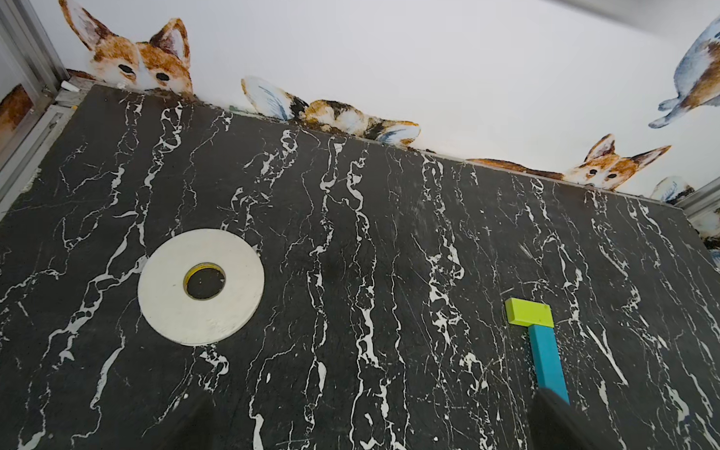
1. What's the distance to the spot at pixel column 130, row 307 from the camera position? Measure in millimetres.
Around 338 millimetres.
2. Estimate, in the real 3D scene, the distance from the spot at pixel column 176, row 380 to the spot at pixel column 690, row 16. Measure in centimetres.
Around 71.8 centimetres.
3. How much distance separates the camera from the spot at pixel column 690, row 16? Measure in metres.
Around 0.398 metres.
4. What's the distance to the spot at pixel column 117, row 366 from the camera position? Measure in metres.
Around 0.311 metres.
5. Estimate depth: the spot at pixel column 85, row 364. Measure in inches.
Around 12.1 inches.
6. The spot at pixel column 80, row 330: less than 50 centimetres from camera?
Yep.
